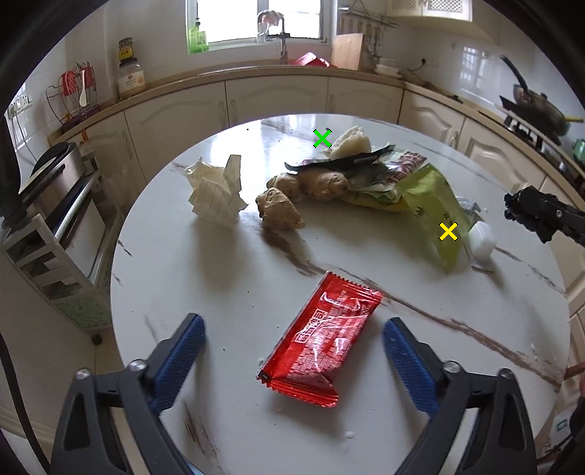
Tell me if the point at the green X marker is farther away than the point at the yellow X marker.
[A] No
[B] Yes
[B]

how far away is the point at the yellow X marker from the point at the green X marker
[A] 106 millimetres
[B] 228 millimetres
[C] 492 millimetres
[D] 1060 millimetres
[B]

